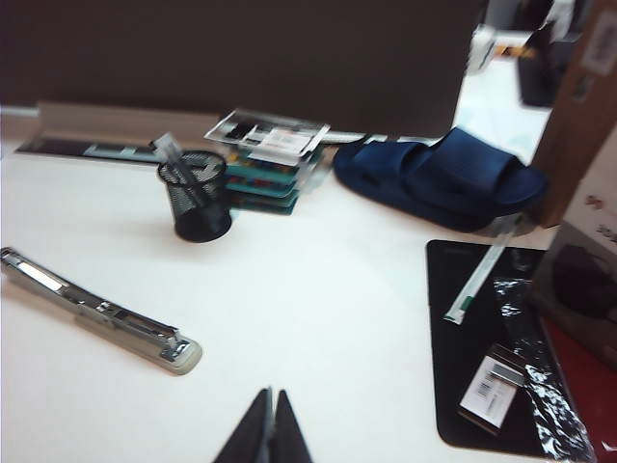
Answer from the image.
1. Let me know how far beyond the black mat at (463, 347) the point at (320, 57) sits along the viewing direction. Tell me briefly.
Looks like 25.2cm.
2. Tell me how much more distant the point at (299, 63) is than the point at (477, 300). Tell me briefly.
by 21.5cm
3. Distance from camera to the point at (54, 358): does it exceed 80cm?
no
